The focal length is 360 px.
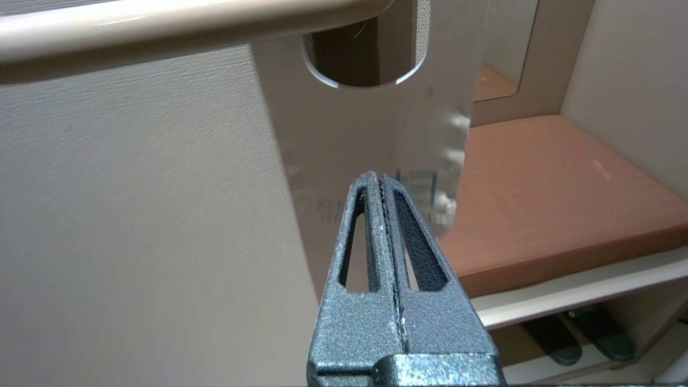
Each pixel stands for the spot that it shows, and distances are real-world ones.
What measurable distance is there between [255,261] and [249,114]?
0.395 ft

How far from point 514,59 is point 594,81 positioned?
194 millimetres

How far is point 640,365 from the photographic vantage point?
0.952 m

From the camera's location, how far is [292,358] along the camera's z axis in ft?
1.195

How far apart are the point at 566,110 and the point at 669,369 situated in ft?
2.309

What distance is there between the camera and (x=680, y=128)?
69.8 centimetres

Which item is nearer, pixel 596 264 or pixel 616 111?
pixel 596 264

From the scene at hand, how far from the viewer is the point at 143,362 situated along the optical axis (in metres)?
0.312

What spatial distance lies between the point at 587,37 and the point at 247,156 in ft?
3.181

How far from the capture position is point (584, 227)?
679 mm

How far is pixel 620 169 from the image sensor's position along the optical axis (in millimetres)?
796

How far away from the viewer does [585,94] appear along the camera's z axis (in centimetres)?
89.8

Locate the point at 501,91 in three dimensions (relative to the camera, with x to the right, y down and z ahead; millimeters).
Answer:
(429, -278, 974)

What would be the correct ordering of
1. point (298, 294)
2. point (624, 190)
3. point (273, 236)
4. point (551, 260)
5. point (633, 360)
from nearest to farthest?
1. point (273, 236)
2. point (298, 294)
3. point (551, 260)
4. point (624, 190)
5. point (633, 360)

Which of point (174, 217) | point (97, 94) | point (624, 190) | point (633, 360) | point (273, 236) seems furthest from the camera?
point (633, 360)

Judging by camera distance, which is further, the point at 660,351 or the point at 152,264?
the point at 660,351

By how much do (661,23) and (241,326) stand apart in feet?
3.015

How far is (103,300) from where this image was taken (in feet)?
0.853

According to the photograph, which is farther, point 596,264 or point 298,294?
point 596,264

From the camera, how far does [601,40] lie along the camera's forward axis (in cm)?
82.4

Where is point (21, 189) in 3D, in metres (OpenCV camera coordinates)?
(-0.178, -0.002, 0.199)

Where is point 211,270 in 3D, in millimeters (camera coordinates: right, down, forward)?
(-100, 58, 269)

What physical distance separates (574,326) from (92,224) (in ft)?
3.757
